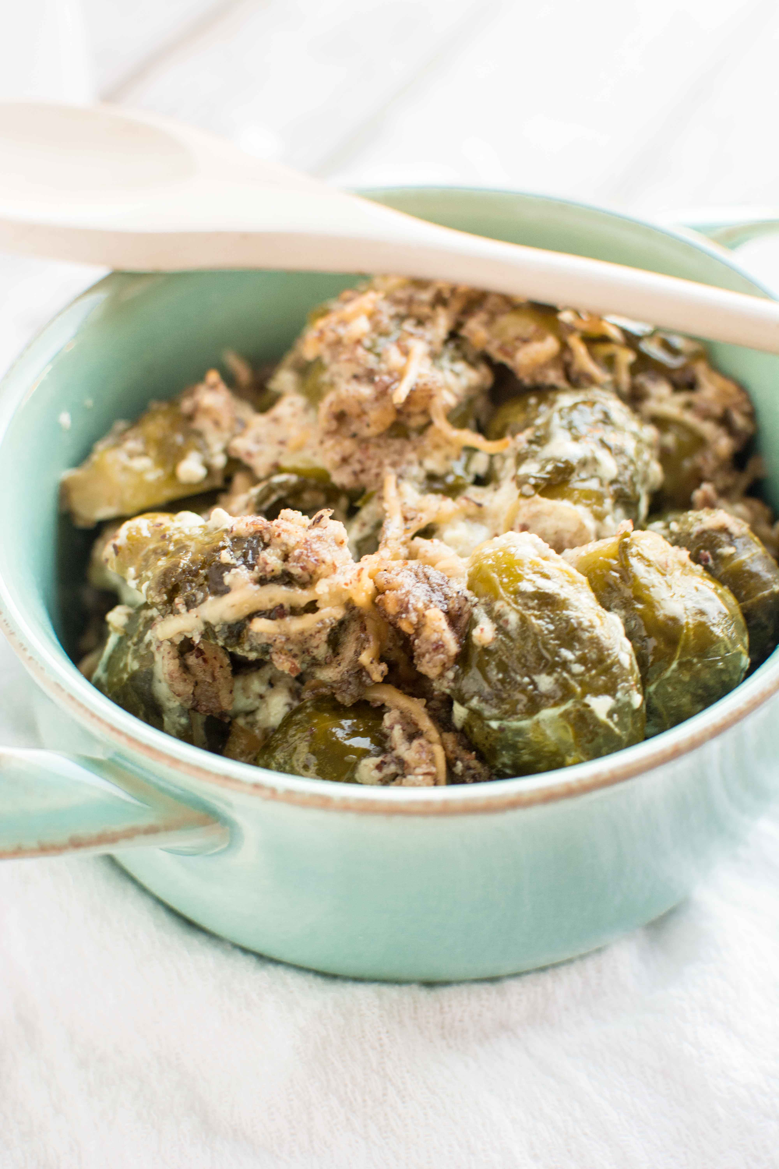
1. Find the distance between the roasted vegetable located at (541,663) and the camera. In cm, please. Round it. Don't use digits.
Twenty-three centimetres
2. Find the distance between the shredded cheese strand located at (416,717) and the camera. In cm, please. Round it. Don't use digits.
Twenty-four centimetres
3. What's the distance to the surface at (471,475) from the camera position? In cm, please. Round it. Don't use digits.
Twenty-eight centimetres
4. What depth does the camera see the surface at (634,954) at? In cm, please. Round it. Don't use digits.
Twenty-seven centimetres
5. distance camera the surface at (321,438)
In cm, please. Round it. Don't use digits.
Twenty-eight centimetres
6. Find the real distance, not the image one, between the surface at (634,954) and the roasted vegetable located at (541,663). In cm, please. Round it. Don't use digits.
Seven centimetres
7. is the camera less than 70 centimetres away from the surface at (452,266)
Yes
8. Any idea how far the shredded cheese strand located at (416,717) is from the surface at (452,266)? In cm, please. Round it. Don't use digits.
Nine centimetres
